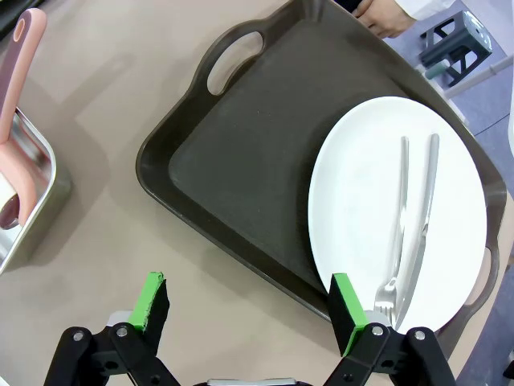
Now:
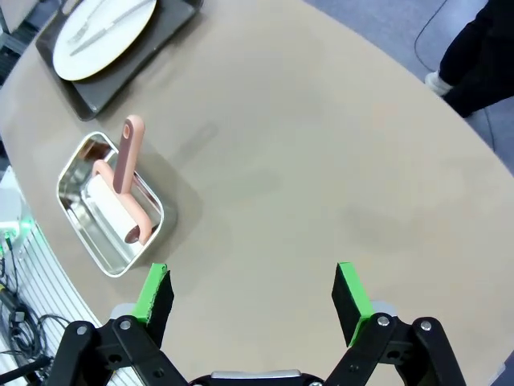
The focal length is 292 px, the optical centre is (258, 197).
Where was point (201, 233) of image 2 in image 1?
[109, 204]
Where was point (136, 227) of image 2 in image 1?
[15, 197]
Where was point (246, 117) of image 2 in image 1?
[173, 47]
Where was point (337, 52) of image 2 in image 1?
out of view
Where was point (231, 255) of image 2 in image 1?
[157, 232]
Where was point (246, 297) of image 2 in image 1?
[186, 294]
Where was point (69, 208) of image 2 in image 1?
out of view
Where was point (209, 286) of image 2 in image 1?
[127, 285]
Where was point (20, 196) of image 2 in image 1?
out of view
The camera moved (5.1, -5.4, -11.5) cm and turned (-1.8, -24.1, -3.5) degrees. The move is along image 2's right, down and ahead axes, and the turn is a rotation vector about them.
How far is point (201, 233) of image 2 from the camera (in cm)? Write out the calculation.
Match in image 1: (109, 204)
Lens distortion: too large to triangulate
Depth by eye: about 37.3 cm
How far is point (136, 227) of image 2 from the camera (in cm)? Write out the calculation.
Match in image 1: (15, 197)
Lens distortion: too large to triangulate
Depth by eye: about 34.7 cm
